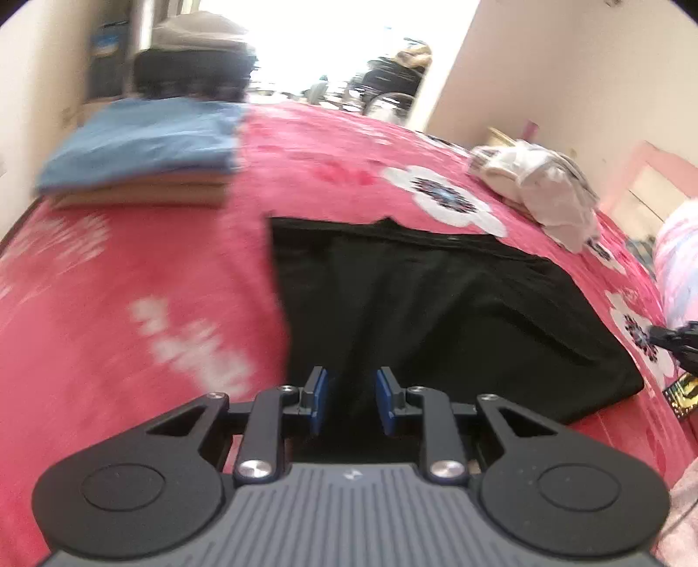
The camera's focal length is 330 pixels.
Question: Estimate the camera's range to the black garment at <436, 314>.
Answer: About 30.0 cm.

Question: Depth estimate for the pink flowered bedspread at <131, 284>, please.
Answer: About 21.6 cm.

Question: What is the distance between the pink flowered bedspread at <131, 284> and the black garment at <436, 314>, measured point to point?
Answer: About 26.9 cm.

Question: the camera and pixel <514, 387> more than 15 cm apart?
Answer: Yes.

